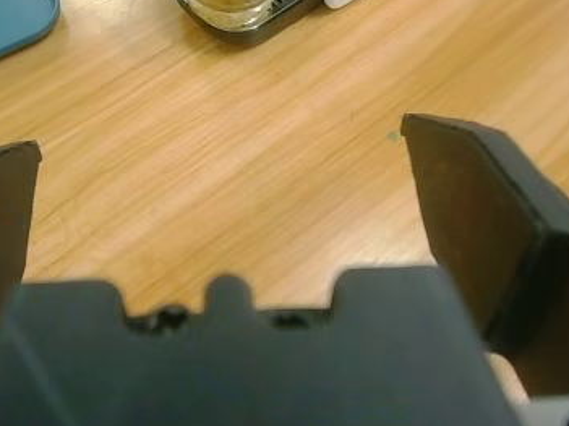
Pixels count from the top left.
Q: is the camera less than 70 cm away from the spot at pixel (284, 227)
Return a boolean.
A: true
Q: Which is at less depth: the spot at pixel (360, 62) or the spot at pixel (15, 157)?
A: Should be the spot at pixel (15, 157).
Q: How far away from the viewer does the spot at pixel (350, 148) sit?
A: Its depth is about 33.9 cm.
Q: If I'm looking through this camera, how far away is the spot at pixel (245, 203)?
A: Maybe 31.2 cm.
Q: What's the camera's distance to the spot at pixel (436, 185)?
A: The depth is 11.2 cm.
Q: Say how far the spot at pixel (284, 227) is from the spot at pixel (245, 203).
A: About 2.9 cm, straight-line.
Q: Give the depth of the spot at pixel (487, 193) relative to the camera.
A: 9.2 cm or so.
